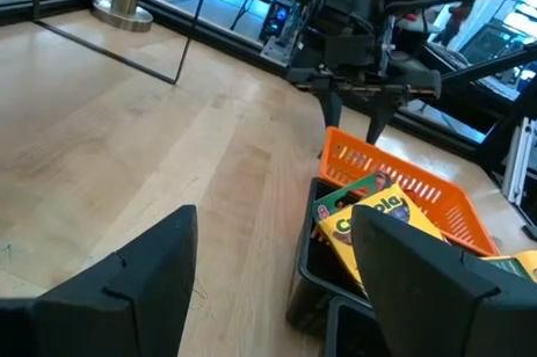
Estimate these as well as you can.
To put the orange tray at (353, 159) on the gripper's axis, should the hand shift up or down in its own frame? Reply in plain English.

Go down.

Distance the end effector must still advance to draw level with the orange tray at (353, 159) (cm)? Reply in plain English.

Around 26.4 centimetres to go.

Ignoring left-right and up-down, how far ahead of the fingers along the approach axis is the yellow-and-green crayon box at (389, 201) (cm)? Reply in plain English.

Approx. 14.4 centimetres.

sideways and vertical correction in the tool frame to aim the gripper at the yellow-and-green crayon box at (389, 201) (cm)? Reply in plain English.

Move 9.7 centimetres right and 6.9 centimetres down.

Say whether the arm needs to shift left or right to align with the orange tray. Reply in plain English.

Right.

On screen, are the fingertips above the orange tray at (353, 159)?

No.

